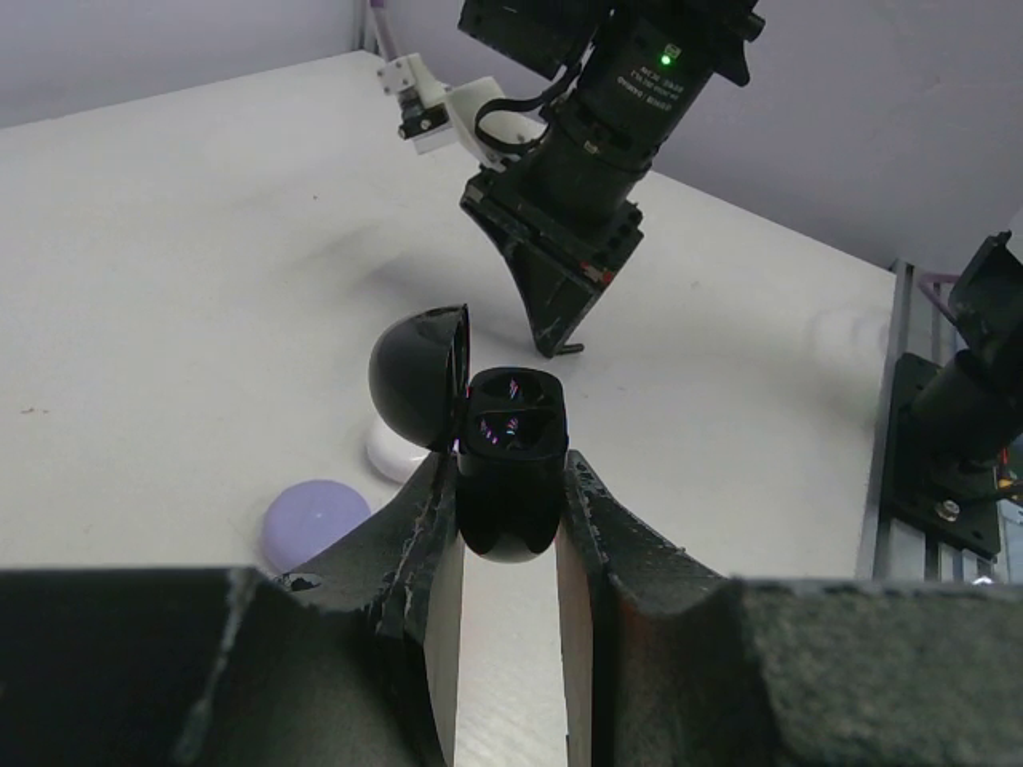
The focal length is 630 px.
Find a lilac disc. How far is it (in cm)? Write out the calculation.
Position in the image: (317, 512)
Endpoints: (264, 547), (352, 488)
Size in pixels = √((352 - 264)² + (547 - 488)²) = 106 px
Physical size ≈ 4.6 cm
Depth = focal length × physical size / size in pixels = 630 × 4.6 / 106 = 27.3 cm
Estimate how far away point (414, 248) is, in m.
0.49
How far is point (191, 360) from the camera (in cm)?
36.2
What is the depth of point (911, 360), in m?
0.51
